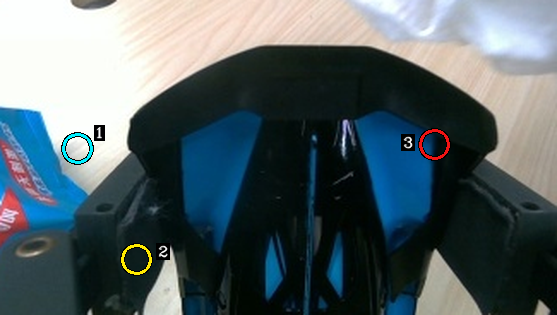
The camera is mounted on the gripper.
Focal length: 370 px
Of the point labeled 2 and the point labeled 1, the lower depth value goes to the point labeled 2.
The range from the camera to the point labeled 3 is 2.9 inches.
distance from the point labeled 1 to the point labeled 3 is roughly 10.0 inches
